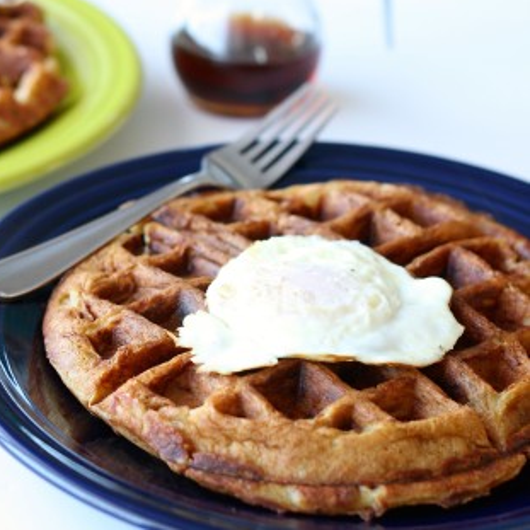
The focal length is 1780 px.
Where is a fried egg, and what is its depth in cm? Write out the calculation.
Position in the image: (317, 309)
Edges: (184, 319), (447, 309)
Span in the image = sqrt((447 - 184)^2 + (319 - 309)^2) = 263 px
Actual span: about 8.4 cm
Distance = focal length * actual span / span in the image = 1780 * 8.4 / 263 = 56.9 cm
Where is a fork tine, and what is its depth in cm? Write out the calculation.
Position in the image: (280, 123)
Edges: (244, 159), (316, 87)
Span in the image = sqrt((316 - 244)^2 + (159 - 87)^2) = 102 px
Actual span: about 4.1 cm
Distance = focal length * actual span / span in the image = 1780 * 4.1 / 102 = 71.5 cm
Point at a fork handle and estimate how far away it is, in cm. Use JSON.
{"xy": [70, 246], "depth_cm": 62.9}
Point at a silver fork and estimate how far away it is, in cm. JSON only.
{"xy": [217, 169], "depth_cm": 68.5}
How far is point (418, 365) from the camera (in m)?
0.558
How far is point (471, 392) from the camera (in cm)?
55.4
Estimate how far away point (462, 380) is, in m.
0.557
